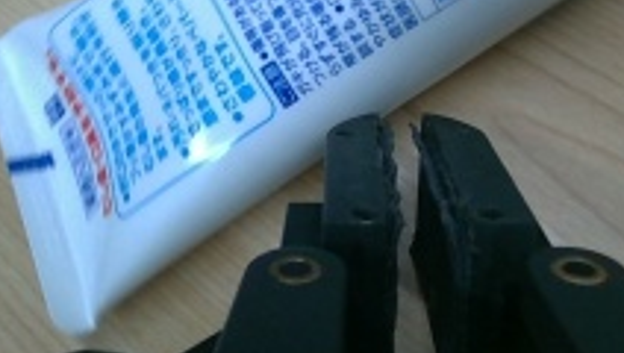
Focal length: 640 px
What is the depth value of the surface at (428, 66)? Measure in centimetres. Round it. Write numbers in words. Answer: ten centimetres
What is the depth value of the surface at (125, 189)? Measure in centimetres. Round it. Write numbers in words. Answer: eleven centimetres
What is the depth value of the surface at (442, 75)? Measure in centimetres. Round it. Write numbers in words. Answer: eleven centimetres
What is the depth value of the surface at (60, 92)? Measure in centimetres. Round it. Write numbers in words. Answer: eleven centimetres
